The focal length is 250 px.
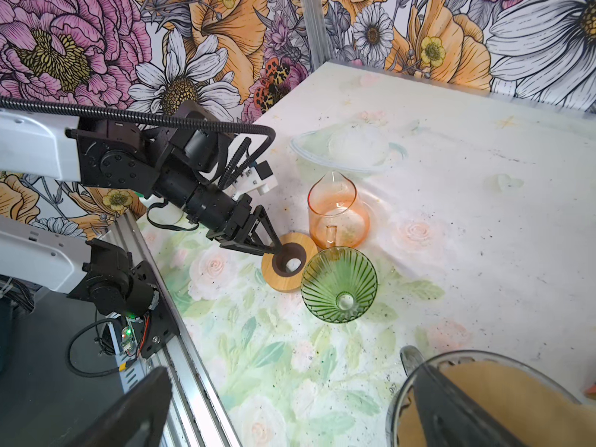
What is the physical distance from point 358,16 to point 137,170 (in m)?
0.68

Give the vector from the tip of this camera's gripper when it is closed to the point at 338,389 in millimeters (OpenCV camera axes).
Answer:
(56, 148, 226)

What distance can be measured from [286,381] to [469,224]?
0.35 metres

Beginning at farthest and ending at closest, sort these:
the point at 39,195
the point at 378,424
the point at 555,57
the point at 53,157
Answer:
the point at 39,195, the point at 555,57, the point at 378,424, the point at 53,157

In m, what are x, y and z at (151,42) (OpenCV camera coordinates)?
(-0.319, -0.369, 0.560)

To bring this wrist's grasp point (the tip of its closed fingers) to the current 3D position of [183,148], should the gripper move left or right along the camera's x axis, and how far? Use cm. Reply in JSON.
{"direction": "left", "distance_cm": 14.4}

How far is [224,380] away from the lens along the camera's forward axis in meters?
0.36

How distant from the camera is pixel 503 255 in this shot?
0.35m

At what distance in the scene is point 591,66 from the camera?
0.42 m

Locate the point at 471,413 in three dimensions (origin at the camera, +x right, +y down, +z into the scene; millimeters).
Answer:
(46, 47, 65)

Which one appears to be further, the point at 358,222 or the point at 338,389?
the point at 358,222

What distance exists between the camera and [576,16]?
1.328 ft

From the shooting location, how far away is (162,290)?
494 mm

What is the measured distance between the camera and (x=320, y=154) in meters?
0.57

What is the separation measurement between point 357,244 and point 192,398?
339 mm

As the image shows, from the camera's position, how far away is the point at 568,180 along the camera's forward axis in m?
0.38

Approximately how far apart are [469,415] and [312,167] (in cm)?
52.0

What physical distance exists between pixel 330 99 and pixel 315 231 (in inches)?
16.73

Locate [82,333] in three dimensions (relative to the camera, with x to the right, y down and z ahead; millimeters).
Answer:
(-407, 194, 456)

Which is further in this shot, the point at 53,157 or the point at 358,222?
the point at 358,222

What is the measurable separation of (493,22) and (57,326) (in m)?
1.04

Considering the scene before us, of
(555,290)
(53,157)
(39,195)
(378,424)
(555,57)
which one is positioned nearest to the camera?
(53,157)

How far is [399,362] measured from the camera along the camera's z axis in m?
0.32

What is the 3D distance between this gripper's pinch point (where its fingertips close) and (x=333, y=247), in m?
0.26

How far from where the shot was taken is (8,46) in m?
0.44

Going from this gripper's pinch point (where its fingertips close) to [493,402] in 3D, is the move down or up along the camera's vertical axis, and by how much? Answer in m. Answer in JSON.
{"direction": "down", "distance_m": 0.044}

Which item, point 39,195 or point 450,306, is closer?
point 450,306
